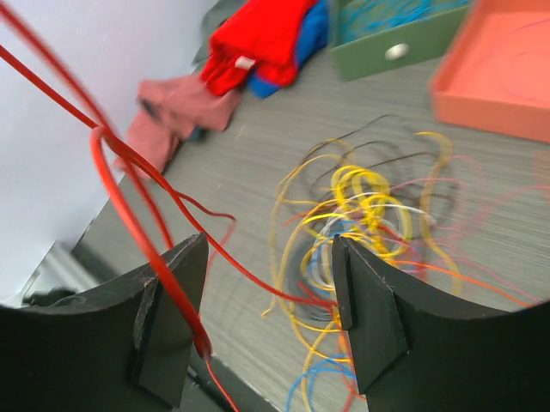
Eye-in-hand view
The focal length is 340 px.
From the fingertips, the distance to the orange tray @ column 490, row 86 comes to 17 inches.
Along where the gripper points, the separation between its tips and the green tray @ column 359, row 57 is 16 inches.
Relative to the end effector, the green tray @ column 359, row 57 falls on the right.
